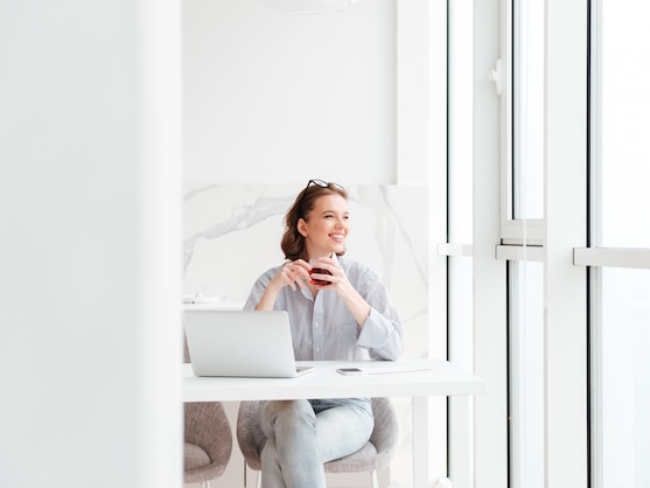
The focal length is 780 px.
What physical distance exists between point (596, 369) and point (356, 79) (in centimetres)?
227

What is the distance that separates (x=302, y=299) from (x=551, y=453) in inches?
45.4

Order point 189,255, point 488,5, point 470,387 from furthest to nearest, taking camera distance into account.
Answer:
point 189,255, point 488,5, point 470,387

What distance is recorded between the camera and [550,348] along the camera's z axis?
233 centimetres

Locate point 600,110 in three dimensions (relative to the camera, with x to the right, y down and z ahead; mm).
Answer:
(801, -389, 2278)

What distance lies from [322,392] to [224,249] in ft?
6.27

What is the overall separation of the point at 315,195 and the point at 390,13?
1.43 metres

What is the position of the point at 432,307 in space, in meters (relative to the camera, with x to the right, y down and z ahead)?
(0.56, 0.33, 4.09)

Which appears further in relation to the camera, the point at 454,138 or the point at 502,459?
the point at 454,138

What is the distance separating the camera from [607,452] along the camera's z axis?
2264mm

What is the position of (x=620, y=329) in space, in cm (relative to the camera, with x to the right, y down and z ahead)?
(81, 23, 214)

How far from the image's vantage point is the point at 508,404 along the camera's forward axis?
3.14m

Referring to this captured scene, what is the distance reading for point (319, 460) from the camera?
8.29 ft

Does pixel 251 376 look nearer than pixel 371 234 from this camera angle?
Yes

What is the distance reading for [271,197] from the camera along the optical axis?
3.97m

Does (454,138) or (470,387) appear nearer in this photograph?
(470,387)

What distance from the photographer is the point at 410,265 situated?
13.2 feet

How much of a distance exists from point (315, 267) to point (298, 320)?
31cm

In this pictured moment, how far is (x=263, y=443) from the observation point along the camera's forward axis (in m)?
2.82

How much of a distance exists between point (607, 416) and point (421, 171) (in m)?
2.03

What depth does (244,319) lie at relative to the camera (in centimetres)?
228

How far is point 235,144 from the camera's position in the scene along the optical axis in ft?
13.3

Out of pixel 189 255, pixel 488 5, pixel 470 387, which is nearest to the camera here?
pixel 470 387
